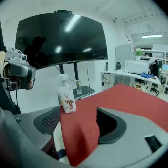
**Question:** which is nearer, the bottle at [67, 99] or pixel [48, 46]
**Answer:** the bottle at [67, 99]

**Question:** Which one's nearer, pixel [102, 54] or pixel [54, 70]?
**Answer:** pixel [102, 54]

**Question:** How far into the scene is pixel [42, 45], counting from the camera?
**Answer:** around 0.312 m

